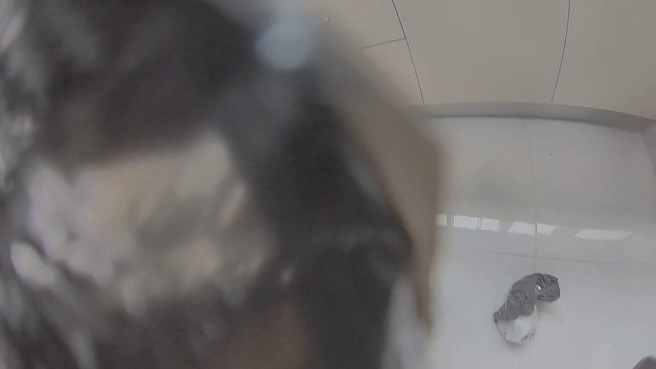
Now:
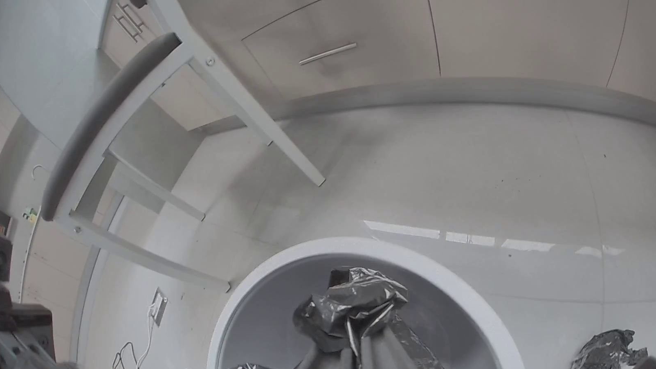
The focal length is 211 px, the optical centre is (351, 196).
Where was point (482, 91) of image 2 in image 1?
[457, 108]
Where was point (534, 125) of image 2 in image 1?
[495, 133]
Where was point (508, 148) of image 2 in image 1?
[473, 151]
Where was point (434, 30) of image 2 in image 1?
[416, 75]
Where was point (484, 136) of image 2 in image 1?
[456, 143]
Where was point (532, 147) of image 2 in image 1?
[490, 150]
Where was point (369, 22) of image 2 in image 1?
[372, 70]
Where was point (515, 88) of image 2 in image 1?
[482, 105]
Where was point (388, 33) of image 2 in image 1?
[386, 77]
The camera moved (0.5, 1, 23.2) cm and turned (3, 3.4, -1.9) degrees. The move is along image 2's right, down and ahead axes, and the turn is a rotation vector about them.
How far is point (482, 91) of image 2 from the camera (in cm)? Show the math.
In image 1: (457, 108)
Lens distortion: too large to triangulate
Estimated depth ≈ 44.0 cm
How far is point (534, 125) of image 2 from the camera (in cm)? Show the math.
In image 1: (495, 133)
Lens distortion: too large to triangulate
Estimated depth ≈ 38.3 cm
